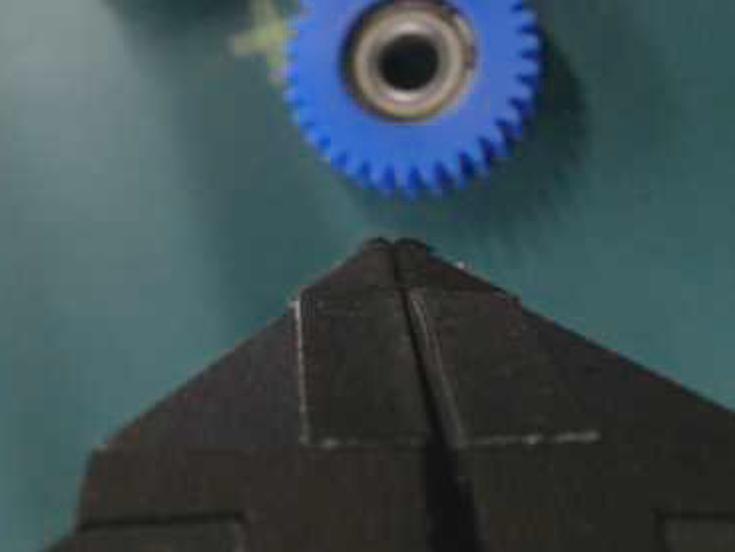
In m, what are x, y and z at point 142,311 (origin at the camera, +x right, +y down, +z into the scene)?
(-0.059, 0.009, 0.336)

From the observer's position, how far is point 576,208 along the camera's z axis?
1.056 ft

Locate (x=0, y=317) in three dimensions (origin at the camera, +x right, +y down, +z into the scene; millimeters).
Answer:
(-98, 11, 343)

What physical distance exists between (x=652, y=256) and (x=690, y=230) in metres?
0.011

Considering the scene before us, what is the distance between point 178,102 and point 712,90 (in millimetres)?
137

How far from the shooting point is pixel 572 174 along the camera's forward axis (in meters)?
0.323

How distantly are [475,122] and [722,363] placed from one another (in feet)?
0.269

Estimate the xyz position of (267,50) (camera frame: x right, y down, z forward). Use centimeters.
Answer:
(-2.6, -6.0, 34.1)

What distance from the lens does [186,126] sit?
0.342m

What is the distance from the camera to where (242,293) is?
13.09 inches

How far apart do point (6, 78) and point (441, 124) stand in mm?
125

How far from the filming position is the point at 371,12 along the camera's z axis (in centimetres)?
32.3

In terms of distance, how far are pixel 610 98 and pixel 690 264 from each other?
4.6cm

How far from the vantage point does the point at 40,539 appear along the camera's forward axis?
1.092 ft

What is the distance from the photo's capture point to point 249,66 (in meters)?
0.341

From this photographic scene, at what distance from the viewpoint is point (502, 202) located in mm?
325

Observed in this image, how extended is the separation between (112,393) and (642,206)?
0.142 m

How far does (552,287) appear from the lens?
1.050 ft
